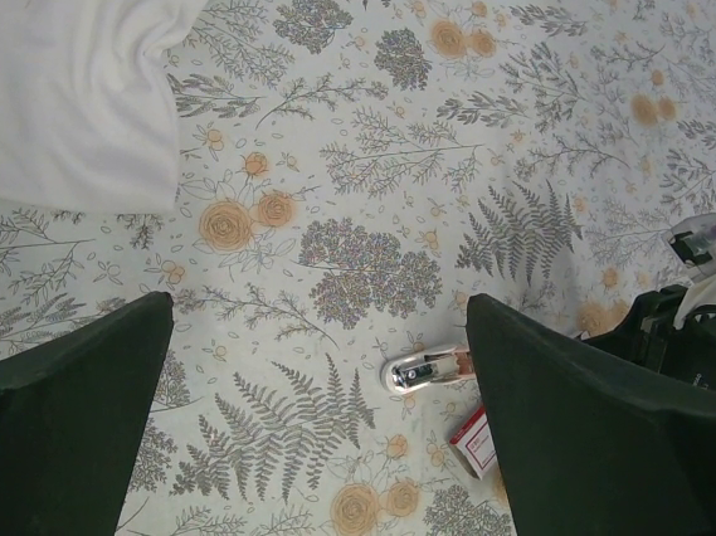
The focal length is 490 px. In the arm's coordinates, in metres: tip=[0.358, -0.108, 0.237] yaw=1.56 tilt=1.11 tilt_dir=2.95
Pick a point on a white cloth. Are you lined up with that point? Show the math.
White cloth: at (50, 27)
Going straight down, the gripper lands at: (215, 324)
Gap right in the picture: about -0.124 m
Gap up in the picture: about 0.196 m
Picture right, in the arm's axes = (cos(yaw), sin(yaw)) = (cos(1.56), sin(1.56)) = (0.011, 1.000)
Picture up, in the arm's axes = (-sin(yaw), cos(yaw)) = (-1.000, 0.011)
Move = gap right * picture right + gap up * picture up = -0.124 * (0.011, 1.000) + 0.196 * (-1.000, 0.011) = (-0.197, -0.122) m
Target = tip + move = (0.358, -0.108) + (-0.197, -0.122) = (0.161, -0.230) m
Distance to move = sqrt((-0.197)^2 + (-0.122)^2) = 0.232 m
Lined up (within 0.02 m)? 0.232 >= 0.02, so no
